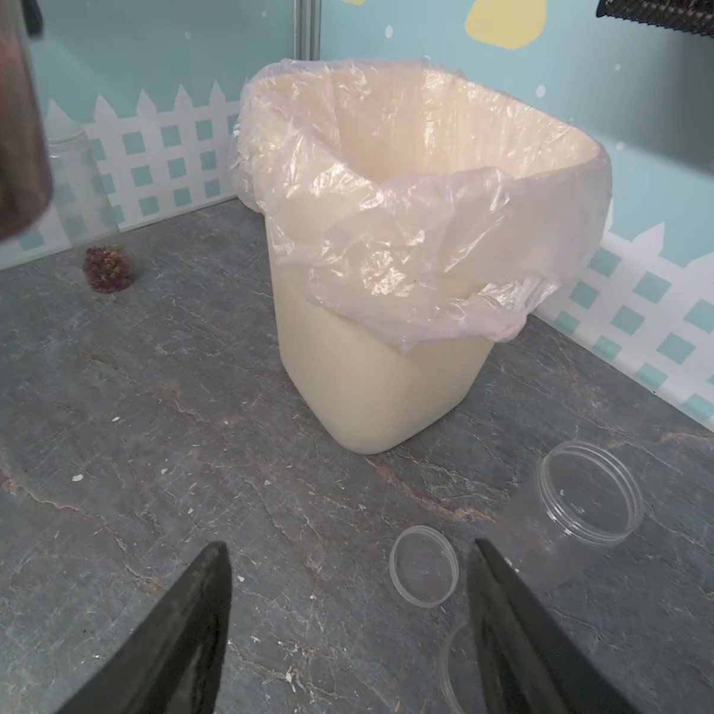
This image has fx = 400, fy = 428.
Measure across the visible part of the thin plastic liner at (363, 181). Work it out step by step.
True span ≈ 23.3 cm
Edge pixels: (239, 126), (572, 275)
Span in the image = √((572 − 239)² + (275 − 126)²) = 365 px
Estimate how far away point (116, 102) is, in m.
0.587
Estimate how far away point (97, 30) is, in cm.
53.0
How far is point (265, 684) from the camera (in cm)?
27.6
